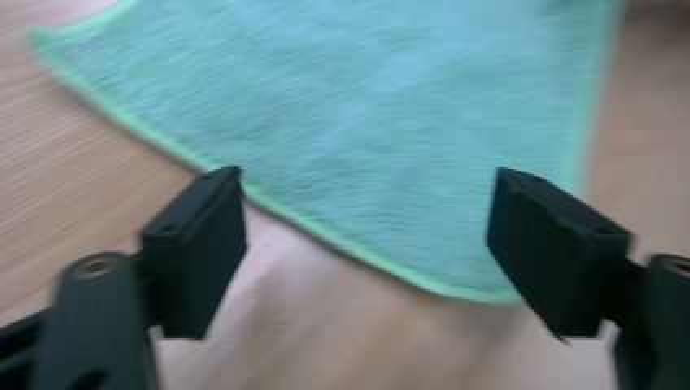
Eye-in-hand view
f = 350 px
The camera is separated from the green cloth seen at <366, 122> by 18 cm.
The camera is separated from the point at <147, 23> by 19 cm.
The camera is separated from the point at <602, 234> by 7 cm.
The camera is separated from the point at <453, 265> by 15 cm.
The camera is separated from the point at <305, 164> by 16 cm.
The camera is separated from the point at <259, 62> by 19 cm.
